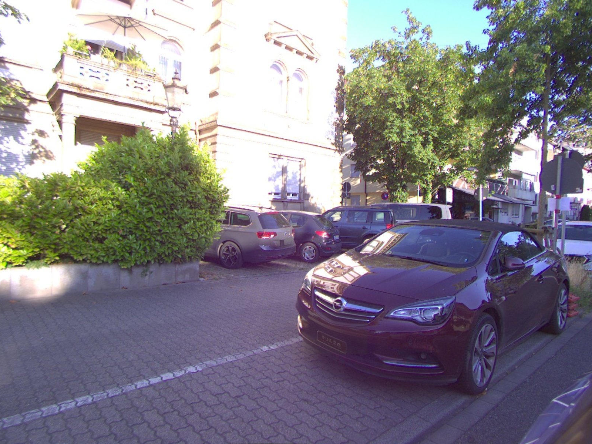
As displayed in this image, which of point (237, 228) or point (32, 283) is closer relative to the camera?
point (32, 283)

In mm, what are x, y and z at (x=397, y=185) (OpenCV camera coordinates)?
(5102, -1802, 19060)

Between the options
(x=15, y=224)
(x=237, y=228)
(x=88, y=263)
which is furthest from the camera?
(x=237, y=228)

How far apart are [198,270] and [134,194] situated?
208cm

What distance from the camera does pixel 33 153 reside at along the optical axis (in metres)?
11.0

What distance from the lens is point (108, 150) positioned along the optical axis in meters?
6.80

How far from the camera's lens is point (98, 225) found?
5589mm

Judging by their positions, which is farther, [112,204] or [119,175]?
[119,175]

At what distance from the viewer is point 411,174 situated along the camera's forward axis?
1958cm

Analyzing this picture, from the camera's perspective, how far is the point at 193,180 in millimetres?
6837

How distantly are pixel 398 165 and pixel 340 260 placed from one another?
57.7 feet

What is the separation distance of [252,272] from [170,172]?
9.75ft

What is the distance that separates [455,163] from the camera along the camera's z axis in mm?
24944

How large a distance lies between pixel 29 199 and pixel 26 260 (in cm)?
87

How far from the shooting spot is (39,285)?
5216 mm

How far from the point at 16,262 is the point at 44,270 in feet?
1.27

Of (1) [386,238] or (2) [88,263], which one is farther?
(2) [88,263]

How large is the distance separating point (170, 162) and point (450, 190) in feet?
72.9

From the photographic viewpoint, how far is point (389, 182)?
19.4 metres

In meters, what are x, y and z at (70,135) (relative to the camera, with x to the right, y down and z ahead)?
(-7.48, -2.74, 11.65)

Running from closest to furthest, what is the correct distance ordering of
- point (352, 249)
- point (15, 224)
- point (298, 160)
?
point (352, 249) → point (15, 224) → point (298, 160)

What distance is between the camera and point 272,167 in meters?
16.3

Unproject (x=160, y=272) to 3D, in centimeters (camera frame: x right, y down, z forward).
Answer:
(-245, 89, 651)
